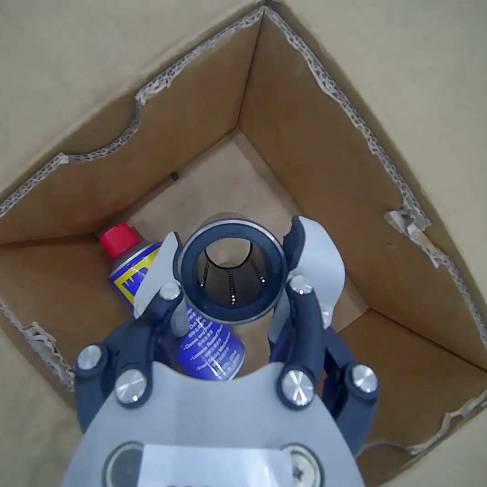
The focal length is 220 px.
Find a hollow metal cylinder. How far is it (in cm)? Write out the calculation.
Pixel: (231, 316)
Edges: (207, 318), (257, 223)
Size in the image = sqrt((257 - 207)^2 + (318 - 223)^2) = 107 px
Actual size ≈ 5.1 cm
Depth = focal length * actual size / size in the image = 220 * 5.1 / 107 = 10.5 cm
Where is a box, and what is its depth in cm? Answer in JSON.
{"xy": [318, 162], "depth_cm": 17.6}
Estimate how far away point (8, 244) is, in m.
0.146
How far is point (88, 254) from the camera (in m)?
0.225
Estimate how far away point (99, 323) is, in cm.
17.7
